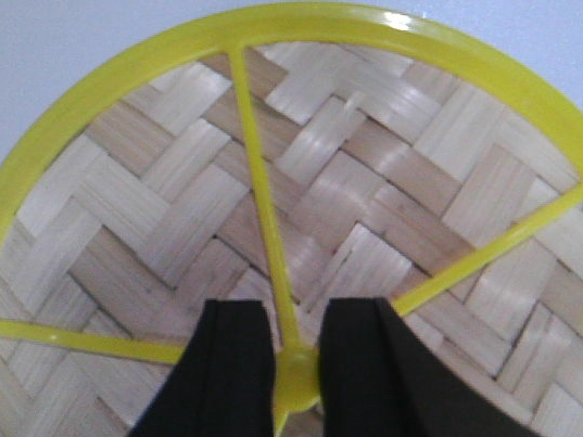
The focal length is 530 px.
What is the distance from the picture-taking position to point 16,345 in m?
0.151

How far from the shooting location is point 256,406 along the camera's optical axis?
8.3 centimetres

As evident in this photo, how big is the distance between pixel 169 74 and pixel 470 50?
94 mm

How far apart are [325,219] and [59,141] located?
8.5cm

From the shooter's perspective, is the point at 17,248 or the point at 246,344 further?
the point at 17,248

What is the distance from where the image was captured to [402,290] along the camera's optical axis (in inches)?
5.74

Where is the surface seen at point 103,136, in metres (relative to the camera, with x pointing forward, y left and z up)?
(0.163, 0.058, 0.025)

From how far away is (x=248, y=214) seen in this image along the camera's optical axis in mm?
151

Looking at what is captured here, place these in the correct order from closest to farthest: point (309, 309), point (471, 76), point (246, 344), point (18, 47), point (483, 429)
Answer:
point (483, 429) → point (246, 344) → point (309, 309) → point (471, 76) → point (18, 47)

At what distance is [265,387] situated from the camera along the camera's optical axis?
0.089 m

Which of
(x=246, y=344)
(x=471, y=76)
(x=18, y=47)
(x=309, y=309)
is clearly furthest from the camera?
(x=18, y=47)

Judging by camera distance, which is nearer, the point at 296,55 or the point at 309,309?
the point at 309,309

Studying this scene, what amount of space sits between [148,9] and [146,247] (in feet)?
0.745

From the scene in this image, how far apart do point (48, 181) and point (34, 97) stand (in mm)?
189

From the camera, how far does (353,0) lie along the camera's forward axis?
31.8cm

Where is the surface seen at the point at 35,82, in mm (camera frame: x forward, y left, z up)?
(322, 155, 82)

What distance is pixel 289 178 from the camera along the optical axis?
154 mm

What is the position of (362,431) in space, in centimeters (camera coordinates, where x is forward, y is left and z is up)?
(8.3, -1.1, -3.2)

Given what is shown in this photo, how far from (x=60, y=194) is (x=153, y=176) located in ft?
0.096

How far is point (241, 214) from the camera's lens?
152 mm

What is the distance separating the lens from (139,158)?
16.0cm

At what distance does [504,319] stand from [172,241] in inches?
3.68

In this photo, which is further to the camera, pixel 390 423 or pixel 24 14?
pixel 24 14
